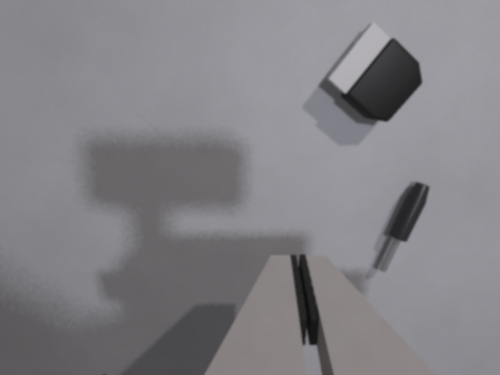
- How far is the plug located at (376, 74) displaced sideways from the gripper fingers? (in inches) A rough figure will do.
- Best guess: 1 in right.
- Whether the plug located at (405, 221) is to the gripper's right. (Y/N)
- Y
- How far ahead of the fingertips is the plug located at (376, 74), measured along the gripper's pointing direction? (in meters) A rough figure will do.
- Roughly 0.03 m ahead of the tips.
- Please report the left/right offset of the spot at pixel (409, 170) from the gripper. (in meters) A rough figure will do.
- For the spot at pixel (409, 170): 0.05 m right.
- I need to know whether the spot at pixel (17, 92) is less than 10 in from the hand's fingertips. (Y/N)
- Y
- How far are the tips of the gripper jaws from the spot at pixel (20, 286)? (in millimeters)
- The fingertips are 138 mm from the spot at pixel (20, 286).
